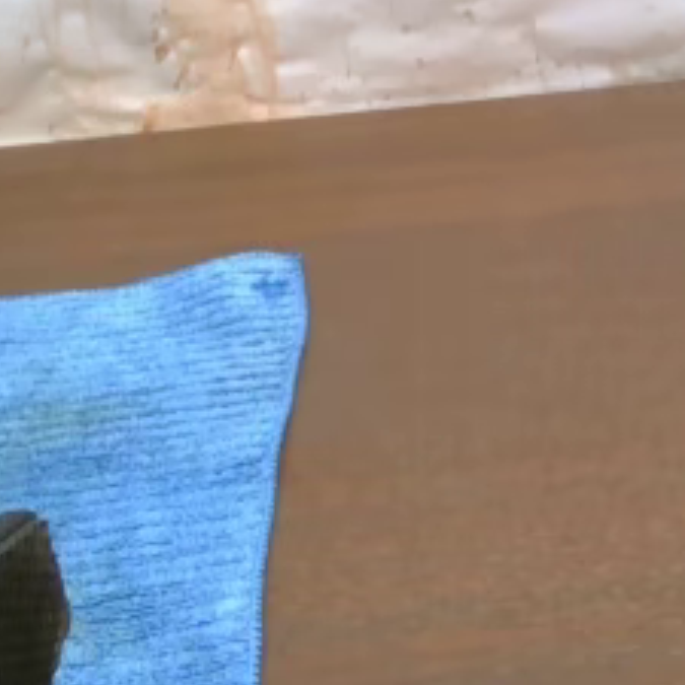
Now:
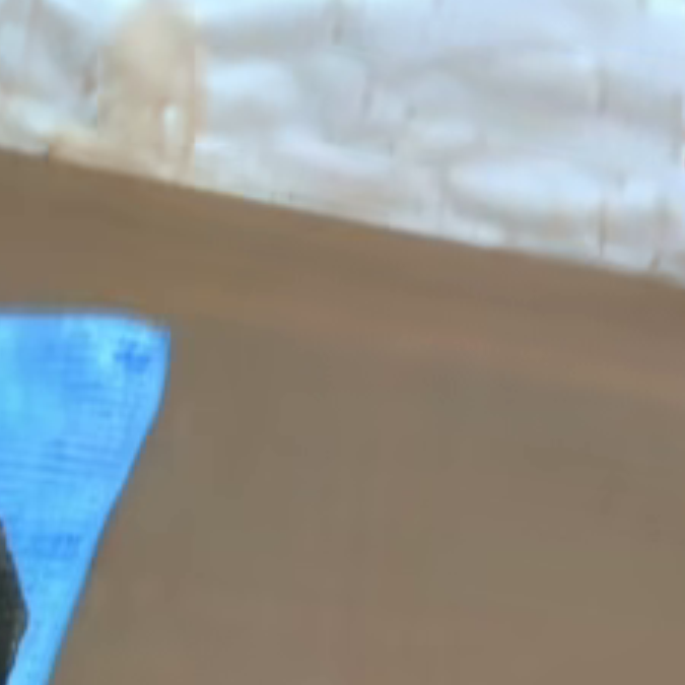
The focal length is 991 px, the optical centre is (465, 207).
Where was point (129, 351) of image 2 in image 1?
[265, 279]
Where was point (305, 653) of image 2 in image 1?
[510, 510]
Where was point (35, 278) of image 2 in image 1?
[162, 241]
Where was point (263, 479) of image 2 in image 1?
[426, 361]
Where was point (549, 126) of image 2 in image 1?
out of view
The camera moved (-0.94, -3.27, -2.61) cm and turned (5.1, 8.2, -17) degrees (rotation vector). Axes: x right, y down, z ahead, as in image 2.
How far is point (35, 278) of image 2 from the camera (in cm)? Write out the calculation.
Same point in image 1: (162, 241)
Lens distortion: small
Without the rotation = (162, 241) rotated by (-5.1, -8.2, 17) degrees = (-10, 215)
Disparity in y = 215 - 278 = -63 px
Pixels from centre = 215 - 207 = 8 px
Depth = (focal length * move down - pixels from centre * move ahead) / disparity = (991 * (-3.27) - 8 * (-2.61)) / (-63) = (-3240.57 - (-20.88)) / (-63) = -3219.69 / (-63) = 51.1 cm
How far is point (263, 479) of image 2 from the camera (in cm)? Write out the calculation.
Same point in image 1: (426, 361)
Lens distortion: small
Without the rotation = (426, 361) rotated by (-5.1, -8.2, 17) degrees = (224, 415)
Disparity in y = 415 - 479 = -64 px
Pixels from centre = 415 - 207 = 208 px
Depth = (focal length * move down - pixels from centre * move ahead) / disparity = (991 * (-3.27) - 208 * (-2.61)) / (-64) = (-3240.57 - (-542.88)) / (-64) = -2697.69 / (-64) = 42.2 cm
